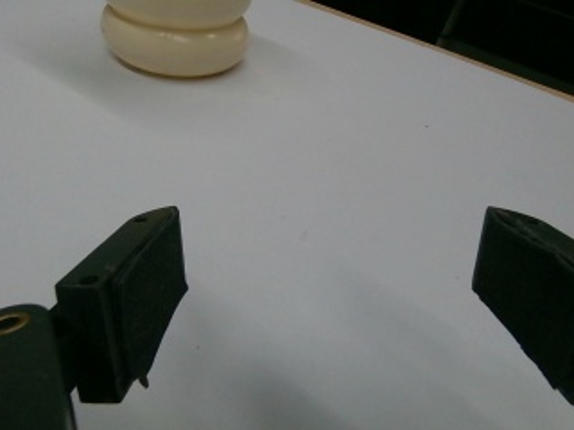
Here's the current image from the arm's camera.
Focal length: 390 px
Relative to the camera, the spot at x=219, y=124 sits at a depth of 24 cm.
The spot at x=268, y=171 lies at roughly 21 cm from the camera.
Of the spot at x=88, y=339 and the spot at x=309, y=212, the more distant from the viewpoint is the spot at x=309, y=212.
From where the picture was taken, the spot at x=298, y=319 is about 15 cm away.
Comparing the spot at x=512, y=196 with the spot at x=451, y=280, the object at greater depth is the spot at x=512, y=196.
